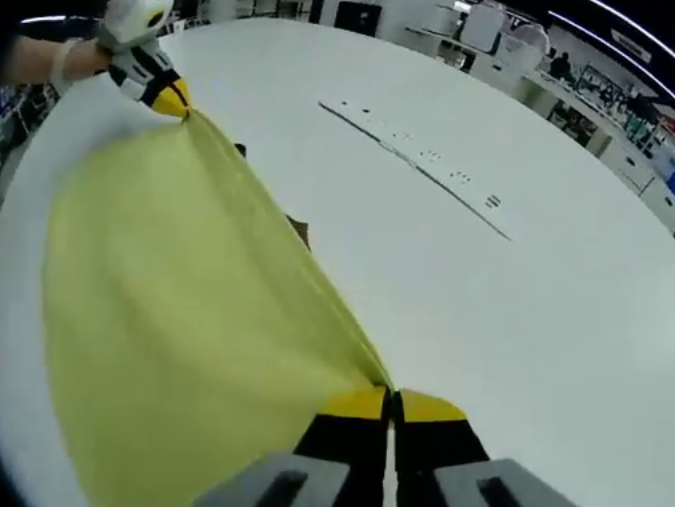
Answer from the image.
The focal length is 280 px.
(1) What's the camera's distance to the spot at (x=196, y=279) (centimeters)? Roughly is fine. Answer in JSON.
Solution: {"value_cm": 15}
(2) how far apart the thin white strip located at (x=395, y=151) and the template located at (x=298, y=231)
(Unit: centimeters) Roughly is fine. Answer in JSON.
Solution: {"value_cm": 15}
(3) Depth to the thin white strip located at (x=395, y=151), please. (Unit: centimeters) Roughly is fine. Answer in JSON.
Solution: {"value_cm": 28}
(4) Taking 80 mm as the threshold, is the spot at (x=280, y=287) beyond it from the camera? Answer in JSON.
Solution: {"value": true}
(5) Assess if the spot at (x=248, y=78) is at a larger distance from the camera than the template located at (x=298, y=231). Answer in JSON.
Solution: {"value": true}
